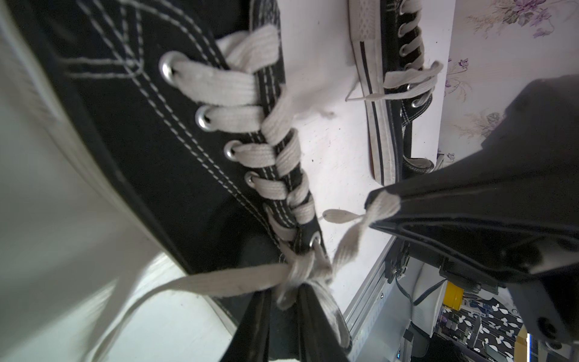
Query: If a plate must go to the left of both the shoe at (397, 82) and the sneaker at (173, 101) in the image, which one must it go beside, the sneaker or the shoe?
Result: the sneaker
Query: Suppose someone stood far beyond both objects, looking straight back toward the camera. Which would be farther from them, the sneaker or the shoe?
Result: the sneaker
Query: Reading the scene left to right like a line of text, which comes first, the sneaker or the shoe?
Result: the sneaker
